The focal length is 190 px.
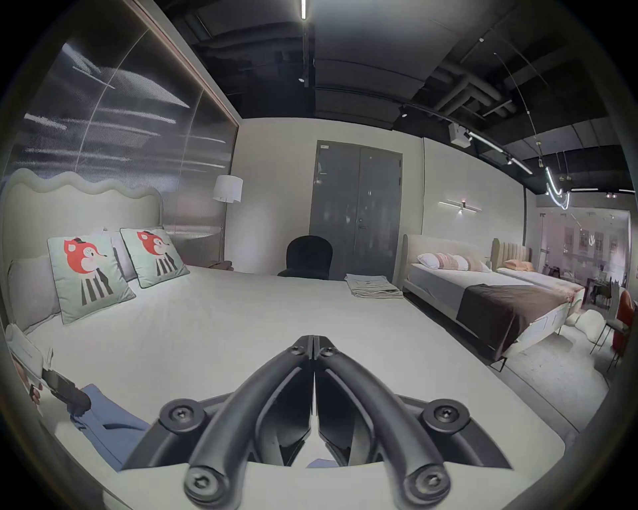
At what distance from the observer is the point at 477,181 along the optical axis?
2749 millimetres

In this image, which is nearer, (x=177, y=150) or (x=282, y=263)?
(x=177, y=150)

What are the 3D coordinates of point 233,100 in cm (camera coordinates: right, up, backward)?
(-157.8, 287.3, -247.9)

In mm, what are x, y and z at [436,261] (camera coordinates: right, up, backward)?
(1667, -83, -2348)

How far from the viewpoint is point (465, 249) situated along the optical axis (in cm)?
269.3

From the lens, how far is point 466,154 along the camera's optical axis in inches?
105.43

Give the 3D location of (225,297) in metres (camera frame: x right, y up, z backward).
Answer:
(-0.445, -0.201, -0.818)

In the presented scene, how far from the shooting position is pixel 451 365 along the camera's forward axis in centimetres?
41.4

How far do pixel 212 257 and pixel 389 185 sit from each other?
9.546 ft

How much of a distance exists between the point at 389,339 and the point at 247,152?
10.313 feet

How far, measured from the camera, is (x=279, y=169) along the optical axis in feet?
8.779

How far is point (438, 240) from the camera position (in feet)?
8.873

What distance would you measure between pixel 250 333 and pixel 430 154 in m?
3.692

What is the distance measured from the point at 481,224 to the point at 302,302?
3.999m

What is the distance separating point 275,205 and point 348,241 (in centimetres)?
122.9

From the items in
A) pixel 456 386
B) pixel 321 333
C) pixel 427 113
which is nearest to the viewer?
pixel 456 386

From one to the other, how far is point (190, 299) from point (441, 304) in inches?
87.08

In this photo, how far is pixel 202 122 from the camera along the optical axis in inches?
64.12

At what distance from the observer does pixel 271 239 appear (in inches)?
109.54

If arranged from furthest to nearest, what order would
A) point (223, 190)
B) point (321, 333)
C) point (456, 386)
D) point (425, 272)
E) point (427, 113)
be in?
point (427, 113) > point (425, 272) > point (223, 190) > point (321, 333) > point (456, 386)

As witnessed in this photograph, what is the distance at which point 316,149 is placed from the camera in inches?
104.66

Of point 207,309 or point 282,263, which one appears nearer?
point 207,309
